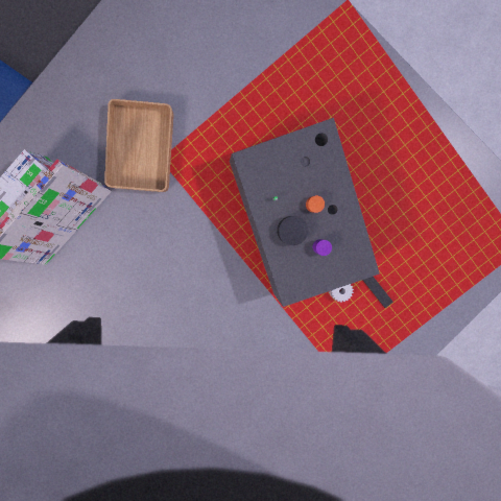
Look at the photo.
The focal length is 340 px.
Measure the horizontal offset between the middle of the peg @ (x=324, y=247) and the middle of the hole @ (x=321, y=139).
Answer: Roughly 14 cm.
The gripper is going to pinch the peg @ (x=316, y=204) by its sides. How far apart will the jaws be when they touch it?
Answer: Roughly 2 cm.
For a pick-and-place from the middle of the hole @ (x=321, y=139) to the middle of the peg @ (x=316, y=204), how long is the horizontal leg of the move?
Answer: Roughly 8 cm.
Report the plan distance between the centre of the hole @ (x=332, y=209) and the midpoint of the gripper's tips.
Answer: Roughly 16 cm.
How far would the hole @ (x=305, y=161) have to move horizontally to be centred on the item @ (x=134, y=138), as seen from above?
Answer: Roughly 23 cm.
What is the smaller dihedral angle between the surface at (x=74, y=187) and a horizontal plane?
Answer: Roughly 69°.
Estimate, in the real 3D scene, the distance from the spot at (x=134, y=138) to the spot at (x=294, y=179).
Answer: Roughly 24 cm.
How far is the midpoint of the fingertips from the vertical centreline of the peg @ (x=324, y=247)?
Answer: Roughly 14 cm.
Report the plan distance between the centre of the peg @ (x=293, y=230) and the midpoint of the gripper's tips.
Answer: Roughly 10 cm.
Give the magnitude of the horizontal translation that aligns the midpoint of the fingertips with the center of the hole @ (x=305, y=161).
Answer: Roughly 16 cm.
